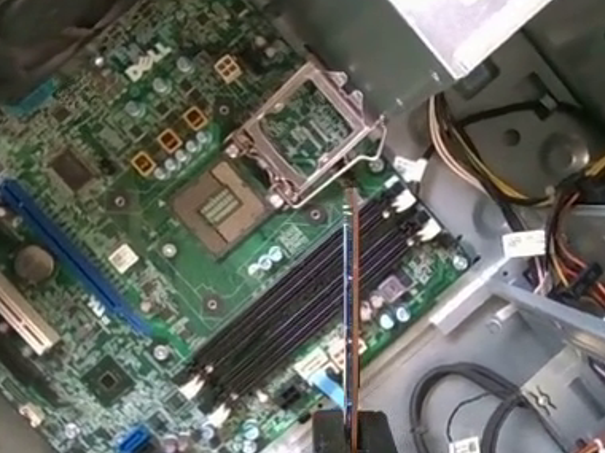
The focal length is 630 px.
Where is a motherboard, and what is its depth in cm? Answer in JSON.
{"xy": [123, 250], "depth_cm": 34.0}
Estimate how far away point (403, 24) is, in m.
0.21
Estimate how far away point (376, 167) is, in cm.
34.3
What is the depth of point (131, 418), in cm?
34.8
